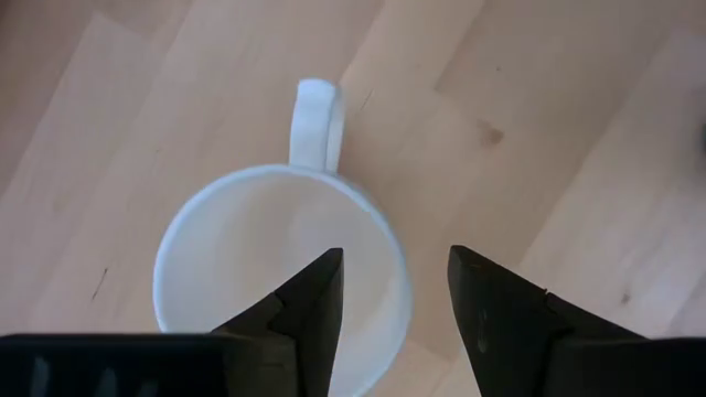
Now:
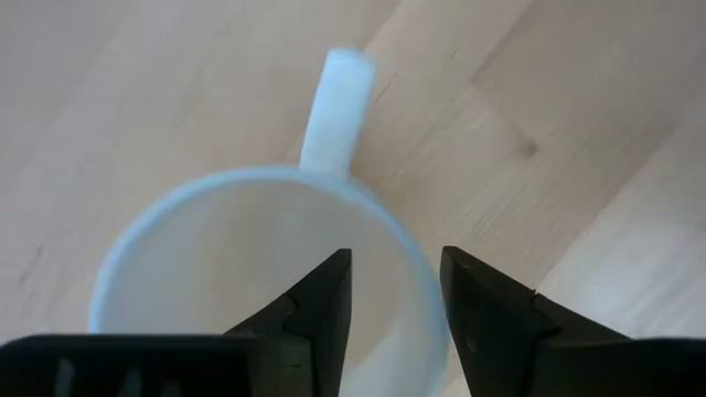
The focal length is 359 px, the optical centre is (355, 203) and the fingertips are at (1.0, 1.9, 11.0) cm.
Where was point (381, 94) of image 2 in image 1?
[363, 104]
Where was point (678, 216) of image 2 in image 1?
[639, 182]
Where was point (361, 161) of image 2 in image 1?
[353, 161]
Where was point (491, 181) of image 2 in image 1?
[464, 168]
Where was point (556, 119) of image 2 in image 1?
[514, 109]
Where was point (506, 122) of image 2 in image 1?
[471, 118]
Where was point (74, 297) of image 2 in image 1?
[140, 302]
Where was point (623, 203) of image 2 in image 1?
[586, 176]
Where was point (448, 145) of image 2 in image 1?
[424, 141]
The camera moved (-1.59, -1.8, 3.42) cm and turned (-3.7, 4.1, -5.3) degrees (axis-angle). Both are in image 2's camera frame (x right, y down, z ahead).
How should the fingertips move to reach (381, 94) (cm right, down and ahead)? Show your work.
Match in image 1: (363, 104)
Lens distortion: small
Without the rotation = (363, 104) rotated by (3.7, -4.1, 5.3) degrees = (348, 79)
Shift in x = 348 - 381 = -33 px
Pixels from centre = 348 - 355 = -7 px
Depth = (focal length * move right - pixels from centre * move ahead) / shift = (359 * (-1.59) - (-7) * 3.42) / (-33) = (-570.81 - (-23.94)) / (-33) = -546.87 / (-33) = 16.6 cm
Right of the camera = (x - centre x) * depth / focal length = (381 - 355) * 16.6 / 359 = 1.2 cm
Down from the camera = (y - centre y) * depth / focal length = (94 - 203) * 16.6 / 359 = -5.0 cm
From the fingertips = (right, down, depth) - fingertips = (1.2, -5.0, 16.6) - (1.0, 1.9, 11.0) = (0.2, -6.9, 5.6) cm
If I closed now, would that point be between the fingertips? no
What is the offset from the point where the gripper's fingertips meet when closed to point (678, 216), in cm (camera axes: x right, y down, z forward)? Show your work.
Match in image 1: (639, 182)
Lens distortion: small
Without the rotation = (639, 182) rotated by (3.7, -4.1, 5.3) degrees = (602, 184)
Shift in x = 602 - 678 = -76 px
Pixels from centre = 602 - 355 = 247 px
Depth = (focal length * move right - pixels from centre * move ahead) / shift = (359 * (-1.59) - 247 * 3.42) / (-76) = (-570.81 - 844.74) / (-76) = -1415.55 / (-76) = 18.6 cm
Right of the camera: about 17.0 cm
Down from the camera: about 0.7 cm
From the fingertips = (right, down, depth) - fingertips = (17.0, 0.7, 18.6) - (1.0, 1.9, 11.0) = (16.0, -1.2, 7.6) cm
If I closed now, would that point be between the fingertips? no
